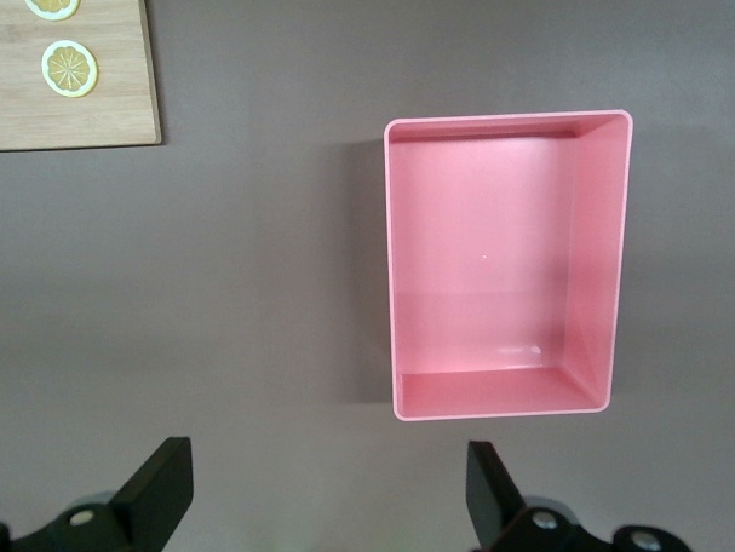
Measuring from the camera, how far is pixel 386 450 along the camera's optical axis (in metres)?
0.641

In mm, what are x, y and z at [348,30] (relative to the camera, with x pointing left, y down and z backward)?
(22, -274, -522)

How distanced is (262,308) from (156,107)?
26.4 cm

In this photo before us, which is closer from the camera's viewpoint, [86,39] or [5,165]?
[86,39]

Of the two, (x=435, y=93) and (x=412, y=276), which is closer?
(x=435, y=93)

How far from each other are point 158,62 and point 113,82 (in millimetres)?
55

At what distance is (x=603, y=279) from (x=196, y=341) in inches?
19.48

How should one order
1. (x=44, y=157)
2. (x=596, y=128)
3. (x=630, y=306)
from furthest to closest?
(x=630, y=306)
(x=44, y=157)
(x=596, y=128)

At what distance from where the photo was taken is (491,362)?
61.2cm

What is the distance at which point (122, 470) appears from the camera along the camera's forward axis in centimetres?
64.5

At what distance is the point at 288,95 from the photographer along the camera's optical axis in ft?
1.761

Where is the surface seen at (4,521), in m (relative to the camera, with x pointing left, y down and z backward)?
(0.519, 0.351, -0.660)

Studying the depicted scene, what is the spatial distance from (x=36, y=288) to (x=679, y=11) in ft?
2.712

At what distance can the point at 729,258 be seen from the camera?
58.2 cm

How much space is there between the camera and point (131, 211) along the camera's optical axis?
22.24 inches

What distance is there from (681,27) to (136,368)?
772 mm

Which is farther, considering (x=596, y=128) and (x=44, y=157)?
(x=44, y=157)

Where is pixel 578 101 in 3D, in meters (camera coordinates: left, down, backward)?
(-0.243, -0.202, -0.540)

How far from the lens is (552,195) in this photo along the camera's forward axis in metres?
0.564

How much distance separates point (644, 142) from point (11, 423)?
35.00 inches

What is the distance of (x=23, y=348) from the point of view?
602mm

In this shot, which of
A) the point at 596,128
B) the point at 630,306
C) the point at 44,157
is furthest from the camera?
the point at 630,306

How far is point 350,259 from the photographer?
581 mm
